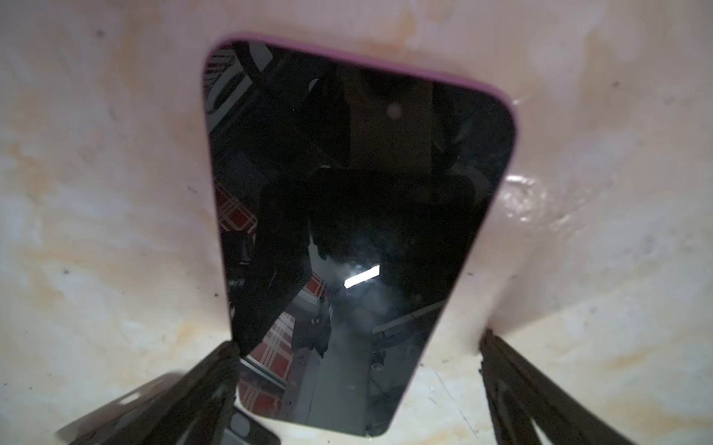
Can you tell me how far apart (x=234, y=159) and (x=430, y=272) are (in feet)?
0.233

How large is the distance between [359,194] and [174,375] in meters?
0.135

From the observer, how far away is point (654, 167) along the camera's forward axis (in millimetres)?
66

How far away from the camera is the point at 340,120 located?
6.5cm

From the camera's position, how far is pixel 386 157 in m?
0.069

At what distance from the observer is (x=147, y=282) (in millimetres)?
99

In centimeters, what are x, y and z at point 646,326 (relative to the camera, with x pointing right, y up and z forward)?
(10.3, -3.7, 9.0)

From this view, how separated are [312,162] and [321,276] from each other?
0.129ft

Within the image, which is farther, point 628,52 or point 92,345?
point 92,345

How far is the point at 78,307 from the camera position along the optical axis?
109mm

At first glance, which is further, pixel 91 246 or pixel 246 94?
pixel 91 246

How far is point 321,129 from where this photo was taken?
0.067 meters

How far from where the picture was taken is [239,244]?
8.7cm

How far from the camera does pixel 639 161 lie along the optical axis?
6.5cm

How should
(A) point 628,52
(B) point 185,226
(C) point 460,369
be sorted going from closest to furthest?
(A) point 628,52, (B) point 185,226, (C) point 460,369

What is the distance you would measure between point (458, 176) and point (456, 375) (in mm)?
87

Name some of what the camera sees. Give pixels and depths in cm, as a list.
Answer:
- purple-rimmed phone (358, 193): 7.5 cm
- purple-edged phone (358, 231): 8.1 cm

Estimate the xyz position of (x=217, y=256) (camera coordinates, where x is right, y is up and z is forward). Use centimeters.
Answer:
(-5.2, -1.3, 9.0)
